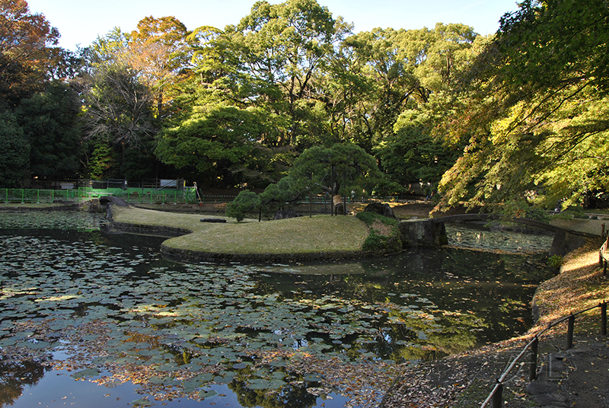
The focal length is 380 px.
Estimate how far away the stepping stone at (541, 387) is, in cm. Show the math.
Edge pixels: (525, 388), (557, 387)
Real size ~ 31.6 cm
Size in pixels = sqrt((557 - 525)**2 + (388 - 387)**2) = 32 px
Distance = focal length * real size / size in pixels = 380 * 31.6 / 32 = 375.2 cm
